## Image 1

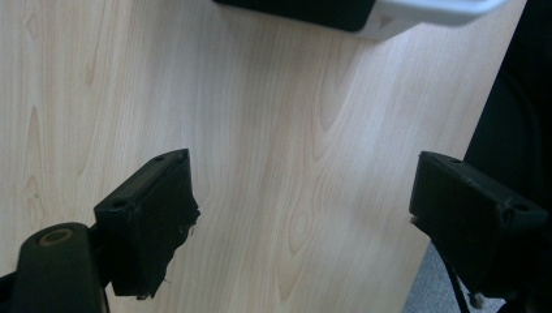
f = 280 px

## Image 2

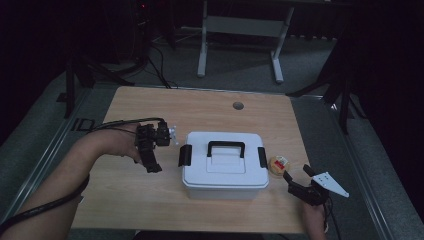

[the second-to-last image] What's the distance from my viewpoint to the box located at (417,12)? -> 115 mm
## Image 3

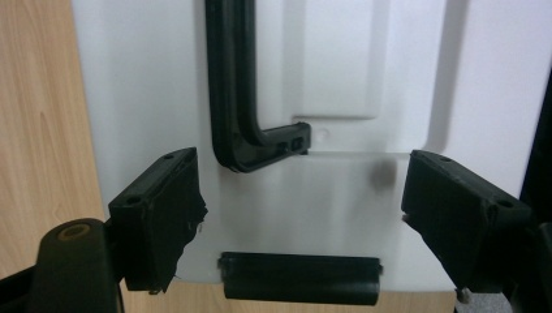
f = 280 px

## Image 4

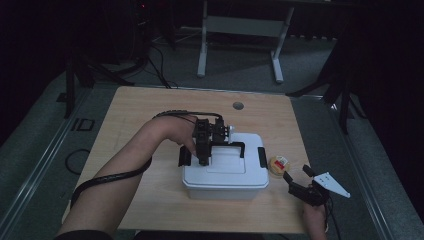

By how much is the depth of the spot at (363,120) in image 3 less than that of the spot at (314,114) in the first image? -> 140 mm
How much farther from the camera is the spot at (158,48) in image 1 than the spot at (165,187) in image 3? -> 179 mm
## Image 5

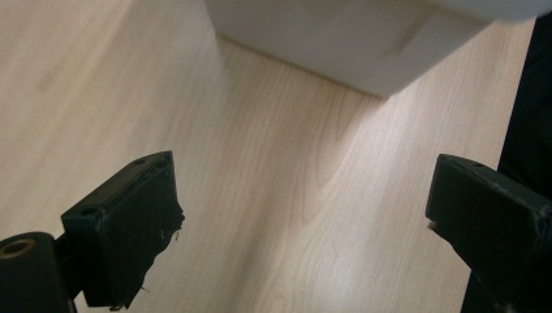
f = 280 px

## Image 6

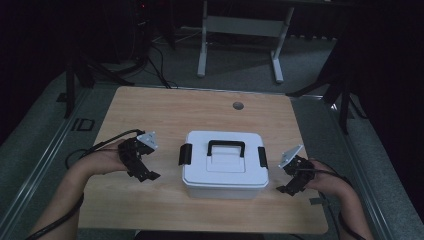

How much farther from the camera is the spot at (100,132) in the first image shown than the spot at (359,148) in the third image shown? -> 159 mm
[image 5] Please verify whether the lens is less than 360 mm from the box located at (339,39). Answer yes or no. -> yes
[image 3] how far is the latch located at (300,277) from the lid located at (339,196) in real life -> 39 mm
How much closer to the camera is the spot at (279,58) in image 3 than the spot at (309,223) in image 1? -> 168 mm
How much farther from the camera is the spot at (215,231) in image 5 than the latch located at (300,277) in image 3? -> 81 mm
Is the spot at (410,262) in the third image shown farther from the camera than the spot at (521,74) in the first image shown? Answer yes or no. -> no
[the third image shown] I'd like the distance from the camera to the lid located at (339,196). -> 120 mm
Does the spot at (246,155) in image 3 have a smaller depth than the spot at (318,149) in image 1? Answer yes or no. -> yes
